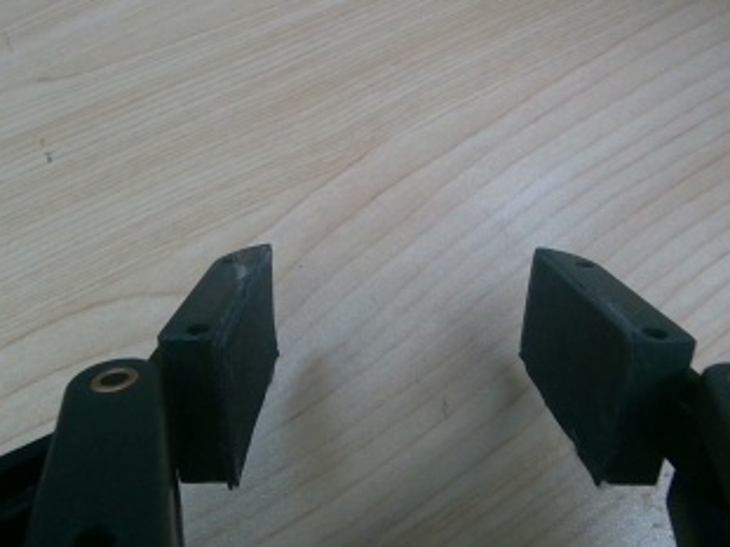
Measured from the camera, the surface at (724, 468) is 0.057 m away.
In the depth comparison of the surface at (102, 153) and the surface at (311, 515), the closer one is the surface at (311, 515).
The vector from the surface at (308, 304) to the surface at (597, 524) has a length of 0.077 m.
